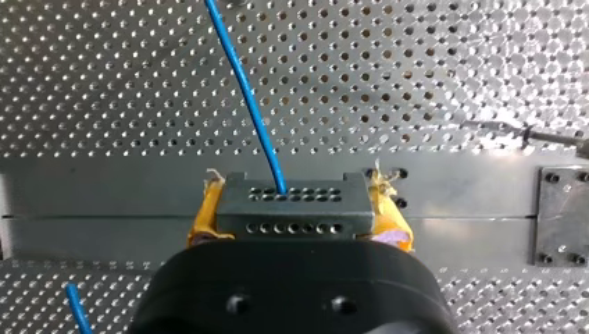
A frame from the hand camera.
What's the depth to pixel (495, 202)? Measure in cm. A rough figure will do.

41 centimetres.

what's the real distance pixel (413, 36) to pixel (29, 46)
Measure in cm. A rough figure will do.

39 centimetres.

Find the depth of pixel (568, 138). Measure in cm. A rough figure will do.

33 centimetres.

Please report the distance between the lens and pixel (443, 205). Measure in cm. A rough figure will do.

42 centimetres.

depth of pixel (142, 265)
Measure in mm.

466 millimetres.

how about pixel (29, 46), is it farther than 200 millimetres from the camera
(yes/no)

Yes.

